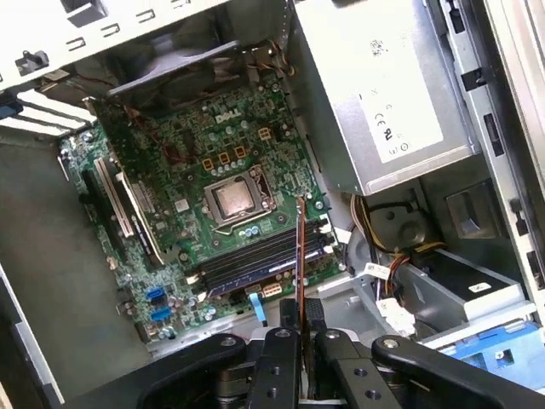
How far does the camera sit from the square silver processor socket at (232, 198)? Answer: 357 millimeters
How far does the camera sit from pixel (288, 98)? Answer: 359 millimeters
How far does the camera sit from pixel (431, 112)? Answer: 214 millimeters
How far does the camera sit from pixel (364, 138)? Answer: 216 millimeters
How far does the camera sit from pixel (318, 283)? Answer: 381 millimeters
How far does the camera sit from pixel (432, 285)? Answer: 271 millimeters
